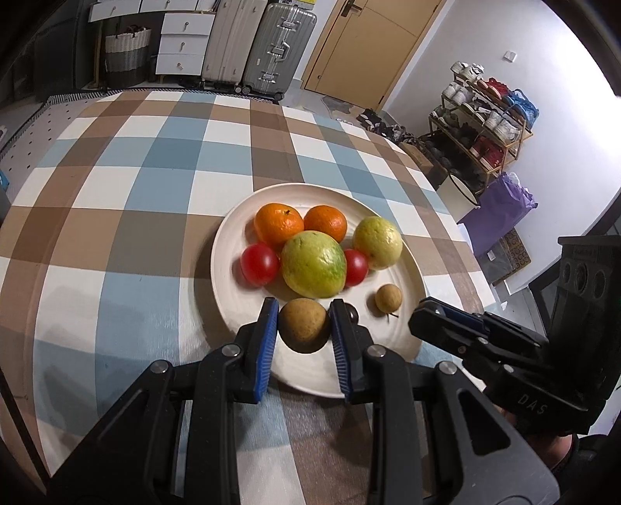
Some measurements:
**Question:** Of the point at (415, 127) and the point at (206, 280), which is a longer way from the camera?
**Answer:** Depth comparison of the point at (415, 127) and the point at (206, 280): the farther is the point at (415, 127).

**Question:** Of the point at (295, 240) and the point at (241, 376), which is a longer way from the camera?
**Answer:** Depth comparison of the point at (295, 240) and the point at (241, 376): the farther is the point at (295, 240).

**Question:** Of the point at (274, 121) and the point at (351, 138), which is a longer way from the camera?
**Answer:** Depth comparison of the point at (274, 121) and the point at (351, 138): the farther is the point at (351, 138).

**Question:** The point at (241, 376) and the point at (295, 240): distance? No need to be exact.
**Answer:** The point at (241, 376) and the point at (295, 240) sit about 124 millimetres from each other.

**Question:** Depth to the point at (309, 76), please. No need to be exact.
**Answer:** The range from the camera to the point at (309, 76) is 2057 millimetres.

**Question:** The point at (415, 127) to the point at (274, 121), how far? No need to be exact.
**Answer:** Measured in 3D, the distance from the point at (415, 127) to the point at (274, 121) is 2337 millimetres.

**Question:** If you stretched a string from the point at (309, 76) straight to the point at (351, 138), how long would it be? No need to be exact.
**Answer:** The point at (309, 76) and the point at (351, 138) sit about 2198 millimetres from each other.

